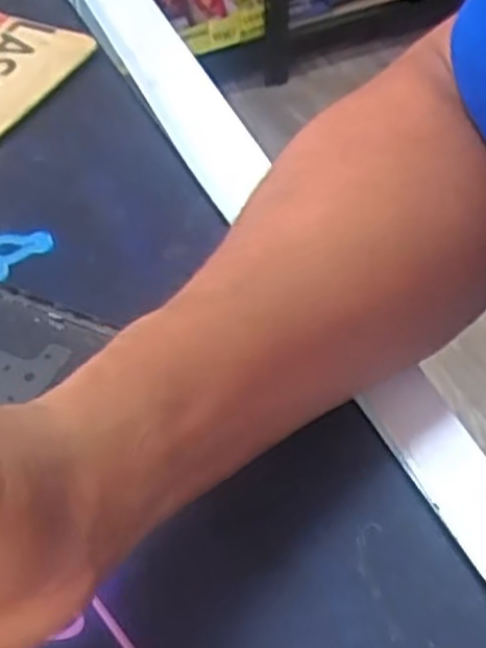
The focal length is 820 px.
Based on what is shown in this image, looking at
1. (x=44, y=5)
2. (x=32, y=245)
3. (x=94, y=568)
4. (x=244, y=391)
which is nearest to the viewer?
(x=94, y=568)

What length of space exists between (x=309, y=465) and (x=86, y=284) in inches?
5.67

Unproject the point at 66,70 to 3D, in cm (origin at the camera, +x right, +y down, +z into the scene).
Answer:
(-10.5, -14.7, 50.8)

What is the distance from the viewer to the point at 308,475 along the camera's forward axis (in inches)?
11.89

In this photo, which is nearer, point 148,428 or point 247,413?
point 148,428

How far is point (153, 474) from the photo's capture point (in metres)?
0.226

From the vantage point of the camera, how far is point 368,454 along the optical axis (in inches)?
12.16

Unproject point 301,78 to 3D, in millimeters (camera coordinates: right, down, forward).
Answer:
(169, -706, 2554)

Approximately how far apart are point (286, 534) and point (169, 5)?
2.341m

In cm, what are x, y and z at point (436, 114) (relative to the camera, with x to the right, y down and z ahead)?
(7.0, -7.5, 31.8)

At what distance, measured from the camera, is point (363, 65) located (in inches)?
105.50

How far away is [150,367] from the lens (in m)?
0.237

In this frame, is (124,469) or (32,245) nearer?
(124,469)

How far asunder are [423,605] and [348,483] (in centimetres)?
5.3

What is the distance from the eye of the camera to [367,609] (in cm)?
26.8

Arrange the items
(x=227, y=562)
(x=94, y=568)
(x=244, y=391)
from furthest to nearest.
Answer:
(x=227, y=562), (x=244, y=391), (x=94, y=568)

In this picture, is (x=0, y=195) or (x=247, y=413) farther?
(x=0, y=195)

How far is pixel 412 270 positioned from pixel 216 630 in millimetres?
143

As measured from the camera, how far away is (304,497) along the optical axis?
0.976 feet

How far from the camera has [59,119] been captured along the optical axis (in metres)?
0.482

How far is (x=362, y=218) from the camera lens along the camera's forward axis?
0.290 m

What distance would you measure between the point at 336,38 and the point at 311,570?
242.7 cm

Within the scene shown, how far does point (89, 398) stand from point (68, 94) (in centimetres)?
32.0
